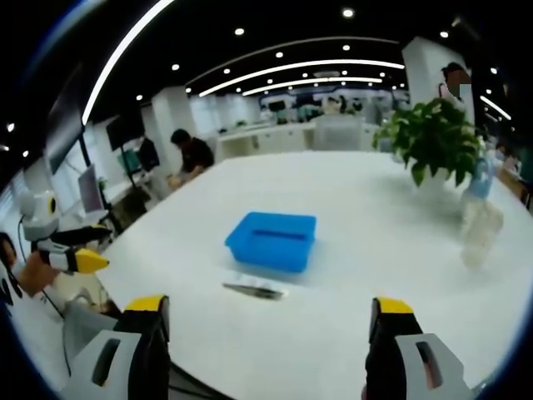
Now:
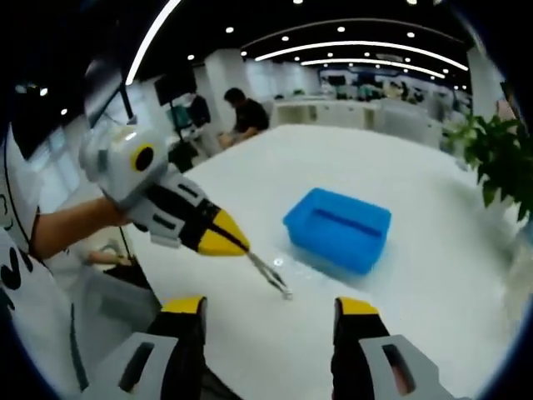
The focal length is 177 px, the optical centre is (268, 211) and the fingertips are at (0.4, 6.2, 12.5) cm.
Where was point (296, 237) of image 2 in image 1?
[239, 254]
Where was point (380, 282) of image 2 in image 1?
[316, 276]
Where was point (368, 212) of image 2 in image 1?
[295, 221]
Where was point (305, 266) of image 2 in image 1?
[250, 276]
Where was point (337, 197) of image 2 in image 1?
[269, 215]
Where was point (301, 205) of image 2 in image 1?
[239, 228]
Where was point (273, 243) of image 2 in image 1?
[218, 263]
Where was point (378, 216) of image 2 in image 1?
[304, 222]
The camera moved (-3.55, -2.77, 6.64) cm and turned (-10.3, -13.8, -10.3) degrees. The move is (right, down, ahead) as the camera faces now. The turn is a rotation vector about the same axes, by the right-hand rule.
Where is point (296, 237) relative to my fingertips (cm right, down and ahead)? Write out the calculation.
In image 1: (239, 254)
Lens distortion: too large to triangulate
Estimated depth: about 30.4 cm
Right of the camera = (x - centre x) * depth / focal length = (296 - 268) * 30.4 / 177 = 4.8 cm
Down from the camera = (y - centre y) * depth / focal length = (237 - 211) * 30.4 / 177 = 4.5 cm
From the fingertips = (right, down, depth) - fingertips = (4.8, 4.5, 30.4) - (0.4, 6.2, 12.5) = (4.4, -1.7, 17.9) cm
If I closed now, would that point be between the fingertips? no
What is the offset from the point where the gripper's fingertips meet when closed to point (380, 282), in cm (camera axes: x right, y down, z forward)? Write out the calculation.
In image 1: (316, 276)
Lens distortion: too large to triangulate
Estimated depth: about 22.5 cm
Right of the camera: about 17.8 cm
Down from the camera: about 11.3 cm
From the fingertips = (right, down, depth) - fingertips = (17.8, 11.3, 22.5) - (0.4, 6.2, 12.5) = (17.4, 5.1, 10.0) cm
If I closed now, would that point be between the fingertips? no
